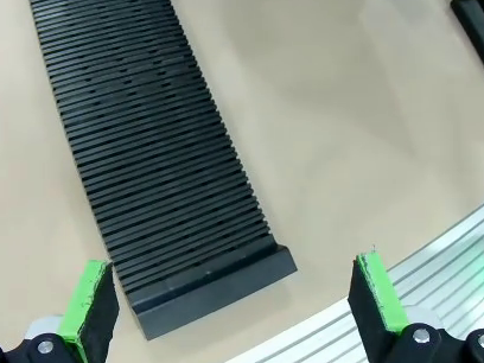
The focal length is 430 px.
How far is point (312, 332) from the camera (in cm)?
64.1
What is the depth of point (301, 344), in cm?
63.0
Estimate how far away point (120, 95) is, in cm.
47.8
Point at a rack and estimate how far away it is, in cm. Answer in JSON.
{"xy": [153, 131], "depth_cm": 47.8}
